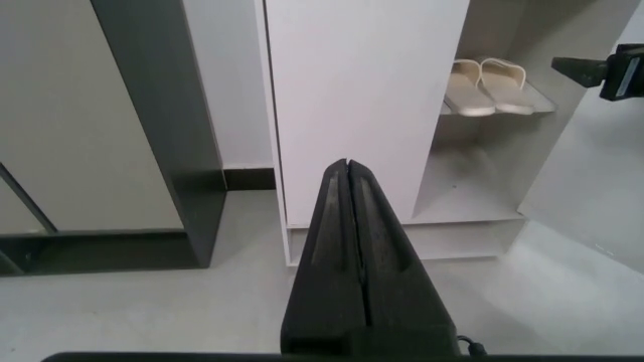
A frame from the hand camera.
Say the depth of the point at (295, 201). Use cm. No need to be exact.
58 cm
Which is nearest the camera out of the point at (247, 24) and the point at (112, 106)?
The point at (112, 106)
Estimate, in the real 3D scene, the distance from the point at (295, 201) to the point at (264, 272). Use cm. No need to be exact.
21 cm
